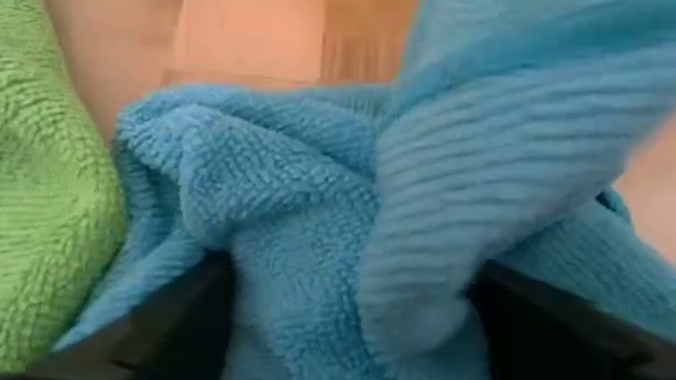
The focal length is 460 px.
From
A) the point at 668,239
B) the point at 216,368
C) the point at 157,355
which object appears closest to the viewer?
the point at 157,355

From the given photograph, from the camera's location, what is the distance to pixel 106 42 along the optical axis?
0.125m

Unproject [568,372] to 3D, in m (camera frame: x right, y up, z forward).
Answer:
(0.034, -0.027, 0.069)

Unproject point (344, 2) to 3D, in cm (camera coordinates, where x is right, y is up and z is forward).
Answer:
(0.2, 5.8, 14.2)

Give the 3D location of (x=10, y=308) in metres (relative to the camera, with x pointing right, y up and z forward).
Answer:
(-0.064, -0.023, 0.083)

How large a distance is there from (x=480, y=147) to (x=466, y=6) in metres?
0.026

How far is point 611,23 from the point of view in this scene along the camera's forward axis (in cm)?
7.2

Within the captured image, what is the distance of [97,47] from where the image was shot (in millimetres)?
124

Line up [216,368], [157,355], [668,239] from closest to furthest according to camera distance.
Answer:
[157,355]
[216,368]
[668,239]

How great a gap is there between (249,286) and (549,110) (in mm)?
63

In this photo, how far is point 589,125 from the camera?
0.071 metres

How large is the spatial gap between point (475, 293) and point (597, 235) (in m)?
0.026

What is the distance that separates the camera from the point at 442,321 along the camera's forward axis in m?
0.084

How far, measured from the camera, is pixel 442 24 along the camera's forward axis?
0.272ft

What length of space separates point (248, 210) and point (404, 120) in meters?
0.035

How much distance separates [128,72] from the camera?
122mm

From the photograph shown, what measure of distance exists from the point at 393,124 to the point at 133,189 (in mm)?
60

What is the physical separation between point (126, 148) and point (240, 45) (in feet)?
0.154

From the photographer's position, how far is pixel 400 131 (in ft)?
0.278

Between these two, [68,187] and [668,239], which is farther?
[668,239]

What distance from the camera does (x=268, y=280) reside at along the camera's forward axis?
0.092m

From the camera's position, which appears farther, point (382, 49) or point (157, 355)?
point (382, 49)

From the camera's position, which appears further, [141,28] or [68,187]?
[141,28]
